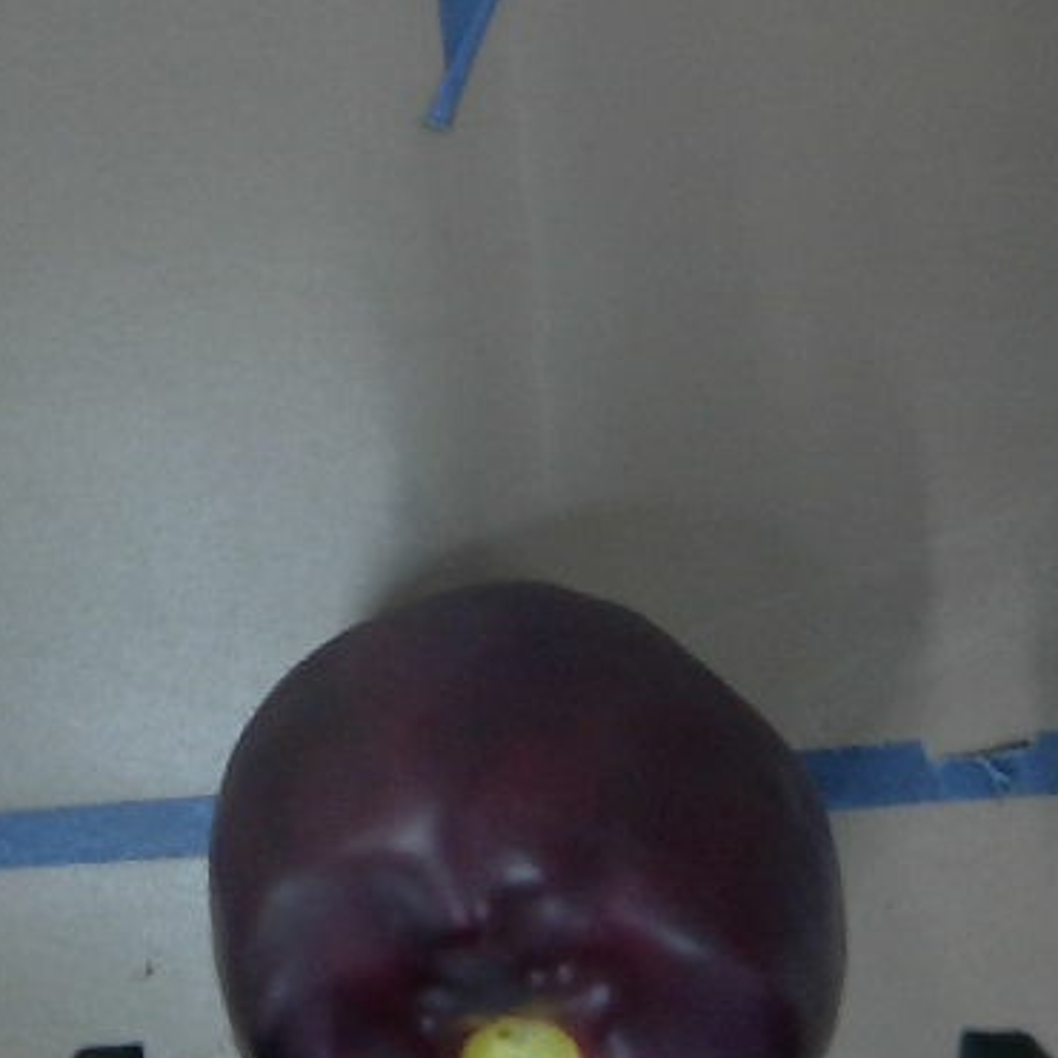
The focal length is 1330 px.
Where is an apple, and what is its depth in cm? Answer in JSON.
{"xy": [533, 939], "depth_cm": 12.6}
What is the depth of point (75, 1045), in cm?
22.0
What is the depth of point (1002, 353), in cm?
18.1
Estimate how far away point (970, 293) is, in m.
0.179
